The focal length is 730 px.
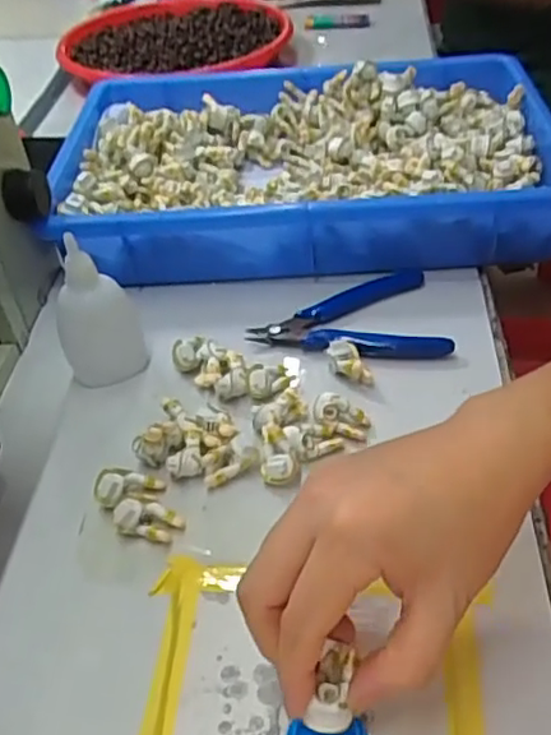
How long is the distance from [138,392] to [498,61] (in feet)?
1.43

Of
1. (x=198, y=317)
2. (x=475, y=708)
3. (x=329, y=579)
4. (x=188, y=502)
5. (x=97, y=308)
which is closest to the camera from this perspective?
(x=329, y=579)

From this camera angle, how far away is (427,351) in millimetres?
439

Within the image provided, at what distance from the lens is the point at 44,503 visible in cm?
39.2

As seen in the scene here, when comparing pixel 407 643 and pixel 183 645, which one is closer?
pixel 407 643

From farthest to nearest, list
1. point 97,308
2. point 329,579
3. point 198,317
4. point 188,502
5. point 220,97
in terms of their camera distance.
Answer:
point 220,97
point 198,317
point 97,308
point 188,502
point 329,579

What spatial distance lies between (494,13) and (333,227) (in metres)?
0.72

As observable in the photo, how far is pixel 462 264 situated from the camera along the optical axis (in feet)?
1.66

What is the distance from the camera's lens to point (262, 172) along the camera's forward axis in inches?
24.60

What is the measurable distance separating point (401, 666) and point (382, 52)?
0.86m

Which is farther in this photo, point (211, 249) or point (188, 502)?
point (211, 249)

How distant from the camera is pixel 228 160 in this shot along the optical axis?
623 mm

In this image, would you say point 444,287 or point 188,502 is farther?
point 444,287

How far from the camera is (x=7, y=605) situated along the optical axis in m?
0.34

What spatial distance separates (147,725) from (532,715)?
0.15 metres

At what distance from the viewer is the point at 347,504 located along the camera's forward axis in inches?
9.71

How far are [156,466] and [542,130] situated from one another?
0.38 m

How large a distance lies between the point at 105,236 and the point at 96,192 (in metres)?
0.06

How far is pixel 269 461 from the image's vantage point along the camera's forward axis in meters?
0.37

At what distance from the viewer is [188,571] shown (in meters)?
0.34

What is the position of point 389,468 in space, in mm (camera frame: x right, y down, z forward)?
(41, 36, 263)

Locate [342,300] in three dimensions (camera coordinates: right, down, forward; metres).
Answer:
(0.044, -0.044, 0.479)

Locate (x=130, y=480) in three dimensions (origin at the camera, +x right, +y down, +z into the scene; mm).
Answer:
(-73, 57, 374)
